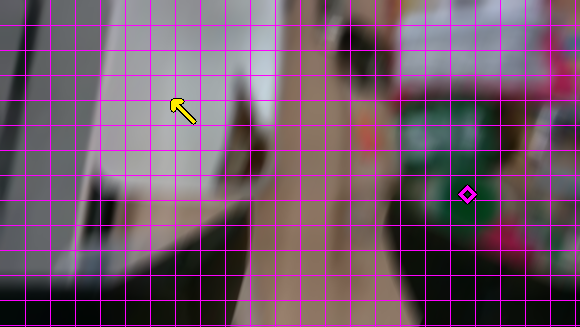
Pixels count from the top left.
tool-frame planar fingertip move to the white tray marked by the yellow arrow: left 0.139 metres, then up 0.014 metres
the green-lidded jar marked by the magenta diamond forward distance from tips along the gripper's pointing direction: 0.068 metres
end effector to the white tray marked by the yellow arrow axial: 0.222 metres
